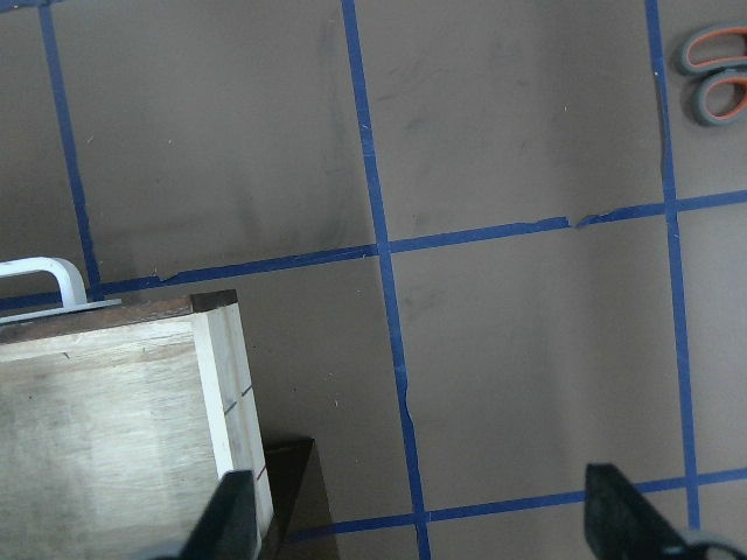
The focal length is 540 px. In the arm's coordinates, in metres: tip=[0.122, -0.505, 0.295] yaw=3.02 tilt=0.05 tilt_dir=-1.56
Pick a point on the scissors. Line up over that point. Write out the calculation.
Scissors: pixel (725, 70)
Spot straight below the gripper: (396, 332)
Gap right in the picture ≈ 0.262 m
Gap up in the picture ≈ 0.206 m
Picture right, in the arm's axes = (cos(yaw), sin(yaw)) = (cos(3.02), sin(3.02)) = (-0.993, 0.121)
Picture up, in the arm's axes = (-sin(yaw), cos(yaw)) = (-0.121, -0.993)
Move = gap right × picture right + gap up × picture up = 0.262 × (-0.993, 0.121) + 0.206 × (-0.121, -0.993) = (-0.285, -0.173) m
Target = tip + move = (0.122, -0.505) + (-0.285, -0.173) = (-0.163, -0.678) m
Distance to move = √((-0.285)² + (-0.173)²) = 0.333 m
Lined up to begin with (within 0.02 m)? 0.333 ≥ 0.02, so no
